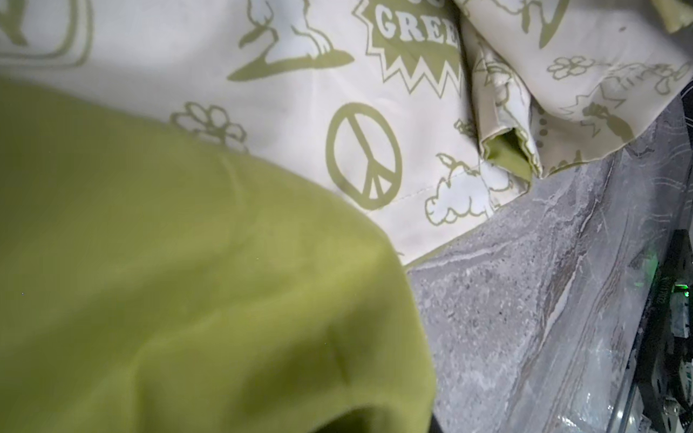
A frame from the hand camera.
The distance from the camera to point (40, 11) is 7.0cm.
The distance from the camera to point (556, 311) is 17.4cm.
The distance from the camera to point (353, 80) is 10.6cm.
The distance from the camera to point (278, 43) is 9.4cm.
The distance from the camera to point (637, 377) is 23.2cm.
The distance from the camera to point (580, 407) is 18.2cm.
